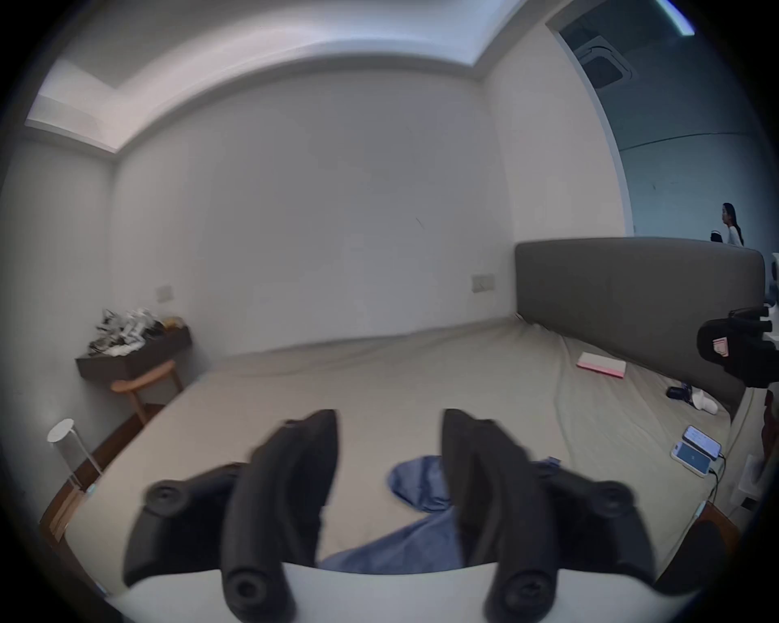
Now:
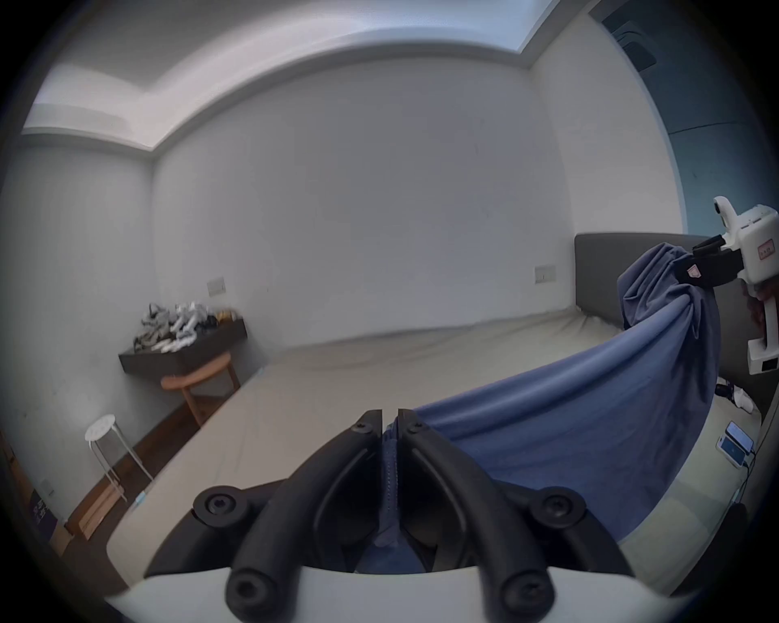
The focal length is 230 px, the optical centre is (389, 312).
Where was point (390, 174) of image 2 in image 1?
[328, 185]
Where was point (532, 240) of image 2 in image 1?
[469, 250]
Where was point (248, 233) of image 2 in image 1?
[194, 241]
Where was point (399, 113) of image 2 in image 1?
[344, 125]
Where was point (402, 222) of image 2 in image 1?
[337, 233]
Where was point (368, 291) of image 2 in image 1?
[303, 300]
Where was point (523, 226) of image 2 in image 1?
[460, 236]
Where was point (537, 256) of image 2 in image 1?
[474, 266]
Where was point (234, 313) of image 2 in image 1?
[179, 321]
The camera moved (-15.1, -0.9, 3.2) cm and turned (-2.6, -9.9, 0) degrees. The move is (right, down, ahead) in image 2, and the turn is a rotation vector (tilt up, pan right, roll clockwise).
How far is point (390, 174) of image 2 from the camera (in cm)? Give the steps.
In image 1: (328, 185)
Lens distortion: too large to triangulate
Depth by eye ≈ 114.1 cm
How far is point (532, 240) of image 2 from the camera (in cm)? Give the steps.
In image 1: (469, 250)
Lens distortion: too large to triangulate
Depth by eye ≈ 120.8 cm
